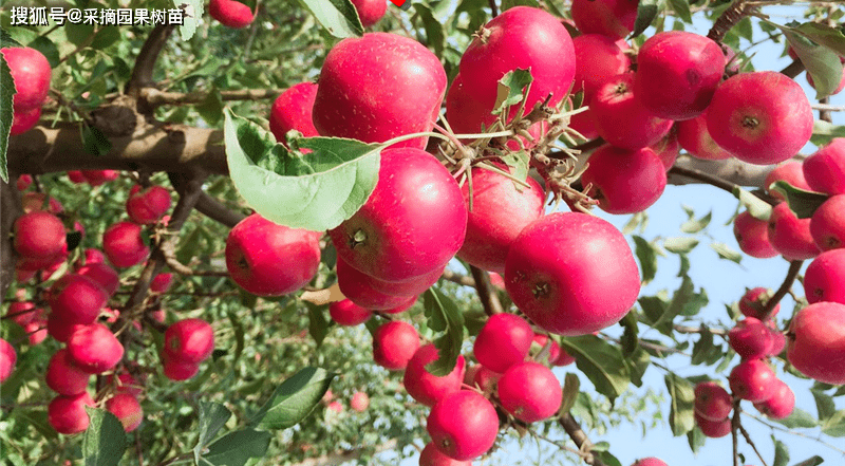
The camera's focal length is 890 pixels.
**How much distance separates the camera from the green leaf located at (300, 178) (mm)? Use a full sentence.**
Relative to the camera, the green leaf located at (300, 178) sits at a depth of 314 mm.

**With the gripper opened to 100 mm, will the red apple located at (405, 220) fit between the fingers? Reply YES or NO.**
YES

**Quick check: how far is the green leaf located at (300, 178) from the red apple located at (405, 220) (mm)? Use a full sentence.**
The direct distance between the green leaf located at (300, 178) and the red apple located at (405, 220) works out to 51 mm.

